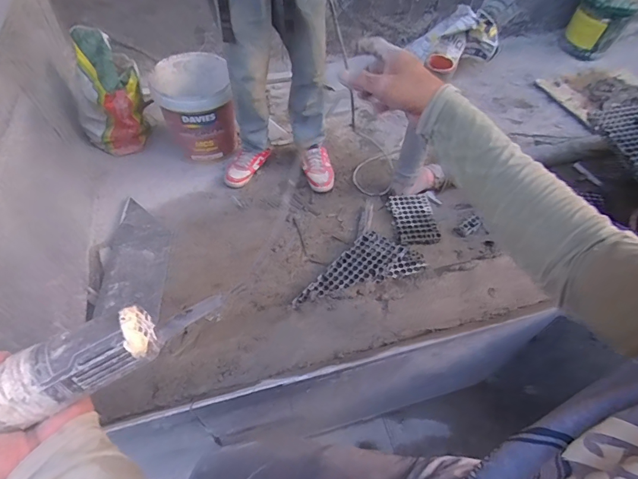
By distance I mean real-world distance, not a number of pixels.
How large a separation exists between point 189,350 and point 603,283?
494 mm

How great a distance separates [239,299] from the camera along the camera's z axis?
4.127 feet

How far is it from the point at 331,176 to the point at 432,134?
44.77 inches

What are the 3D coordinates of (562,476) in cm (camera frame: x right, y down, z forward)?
(15.3, 14.9, 24.8)

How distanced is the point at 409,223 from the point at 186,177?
925 millimetres

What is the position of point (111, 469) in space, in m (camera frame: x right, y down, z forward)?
(-0.167, 0.185, 0.318)

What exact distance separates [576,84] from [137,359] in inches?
105.20

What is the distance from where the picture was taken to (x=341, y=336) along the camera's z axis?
0.572m

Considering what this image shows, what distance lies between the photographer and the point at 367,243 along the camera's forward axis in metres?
1.332

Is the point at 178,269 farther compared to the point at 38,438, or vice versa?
the point at 178,269

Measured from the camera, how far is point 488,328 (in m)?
0.571

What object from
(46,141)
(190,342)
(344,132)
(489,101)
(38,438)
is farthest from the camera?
(489,101)

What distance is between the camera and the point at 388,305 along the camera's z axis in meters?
0.611

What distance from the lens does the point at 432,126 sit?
18.54 inches

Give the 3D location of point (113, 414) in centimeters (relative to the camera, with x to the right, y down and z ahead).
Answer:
(-26.2, 22.2, 50.1)

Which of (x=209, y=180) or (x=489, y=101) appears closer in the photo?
(x=209, y=180)

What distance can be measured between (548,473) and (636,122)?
1.557 m

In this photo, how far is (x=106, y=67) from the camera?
4.506 ft

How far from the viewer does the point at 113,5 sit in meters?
1.743

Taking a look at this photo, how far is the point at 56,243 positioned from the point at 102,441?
3.292 ft

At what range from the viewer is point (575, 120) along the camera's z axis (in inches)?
77.21

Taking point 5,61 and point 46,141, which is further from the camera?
point 46,141

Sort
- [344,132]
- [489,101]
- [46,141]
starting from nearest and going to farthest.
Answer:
[46,141] → [344,132] → [489,101]
